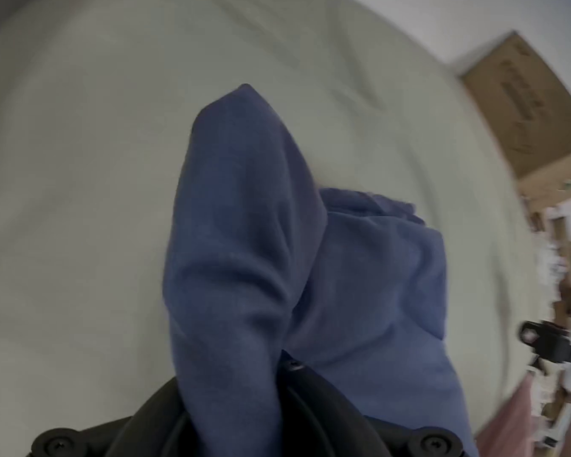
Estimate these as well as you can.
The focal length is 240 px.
Prompt: The surface at (326, 115) and the surface at (455, 211): which one is nearer to the camera?
Response: Should be the surface at (326, 115).

Prompt: I'd like the distance from the camera to the surface at (142, 171). Roughly is fine.
Response: The depth is 130 mm.

Prompt: Which of the surface at (412, 77) and the surface at (176, 59) is the camera farther from?
Response: The farther one is the surface at (412, 77).

Prompt: How long would a straight line from the surface at (142, 171) to the surface at (412, 77) be? Roughly is fine.
Response: roughly 449 mm

Prompt: Distance of the surface at (149, 163) from camera < 60 mm? (yes/no)
Response: No

